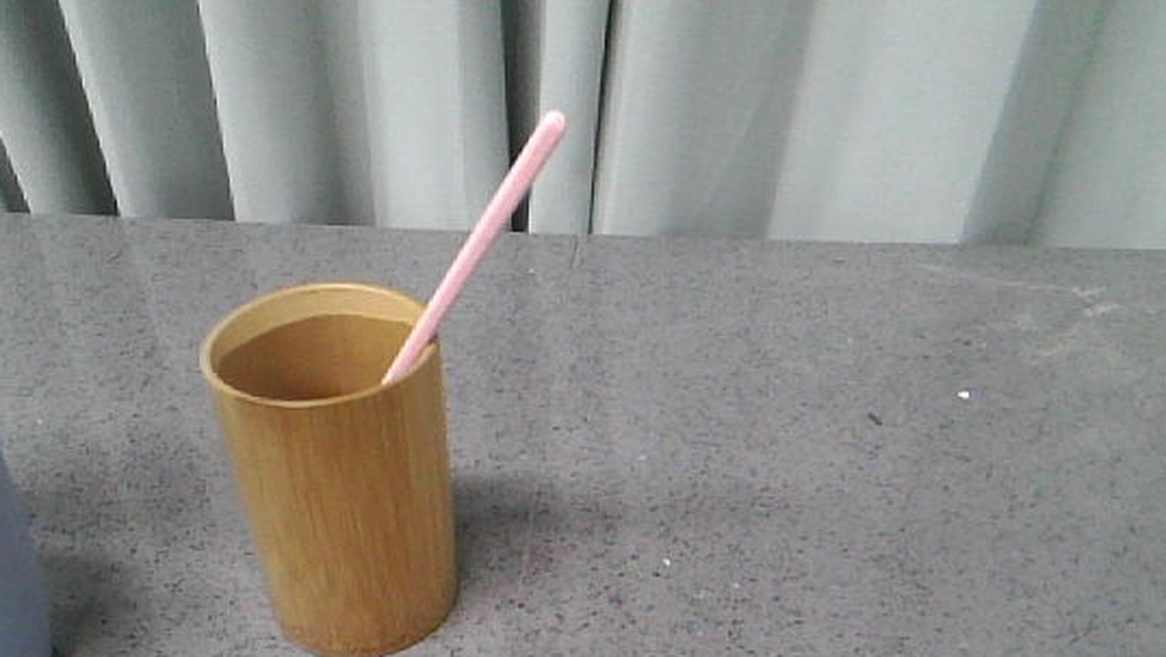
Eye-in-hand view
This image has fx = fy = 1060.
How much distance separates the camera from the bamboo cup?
14.1in
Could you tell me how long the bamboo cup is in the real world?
5.7in
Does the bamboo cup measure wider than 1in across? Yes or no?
yes
